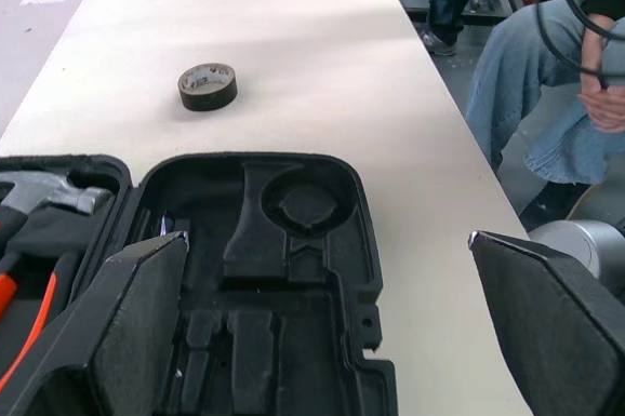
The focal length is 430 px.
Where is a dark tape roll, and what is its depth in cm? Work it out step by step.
Location: (207, 85)
Edge pixels: (179, 91), (236, 83)
Size in the image = sqrt((236 - 179)^2 + (91 - 83)^2) = 58 px
Physical size: about 4.9 cm
Distance = focal length * physical size / size in the image = 430 * 4.9 / 58 = 36.3 cm
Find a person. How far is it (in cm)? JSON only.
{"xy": [514, 70], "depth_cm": 86.7}
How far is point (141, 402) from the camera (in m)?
0.073
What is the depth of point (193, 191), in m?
0.277
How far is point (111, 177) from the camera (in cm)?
28.0
